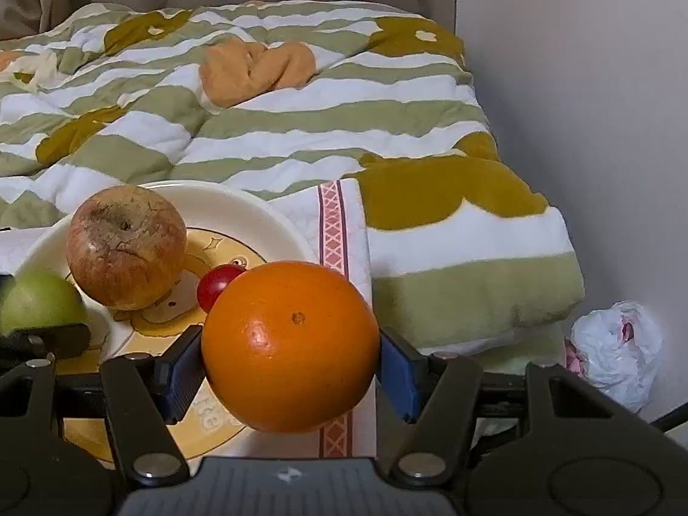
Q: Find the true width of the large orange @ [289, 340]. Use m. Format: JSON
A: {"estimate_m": 0.051}
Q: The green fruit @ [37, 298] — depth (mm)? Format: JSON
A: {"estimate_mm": 214}
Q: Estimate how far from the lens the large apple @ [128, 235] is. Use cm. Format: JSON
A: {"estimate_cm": 22.7}
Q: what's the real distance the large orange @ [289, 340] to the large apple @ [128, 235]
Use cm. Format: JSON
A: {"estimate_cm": 14.3}
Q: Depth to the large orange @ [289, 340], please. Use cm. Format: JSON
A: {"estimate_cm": 11.4}
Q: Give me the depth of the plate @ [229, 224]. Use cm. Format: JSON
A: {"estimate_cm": 29.0}
